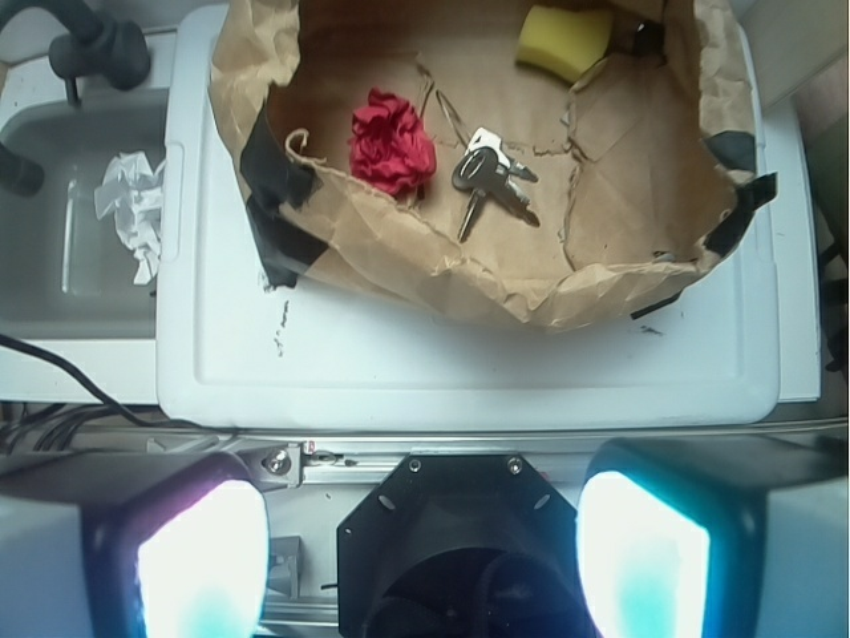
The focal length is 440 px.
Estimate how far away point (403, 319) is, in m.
0.284
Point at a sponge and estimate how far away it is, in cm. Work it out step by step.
Position in the image: (562, 40)
Edge pixels: (523, 24), (604, 51)
Size in the image = √((604 - 523)² + (51 - 24)²) = 85 px
Actual size ≈ 5.3 cm
Distance = focal length · actual size / size in the image = 440 · 5.3 / 85 = 27.4 cm
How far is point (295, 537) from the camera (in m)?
0.307
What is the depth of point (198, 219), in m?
0.292
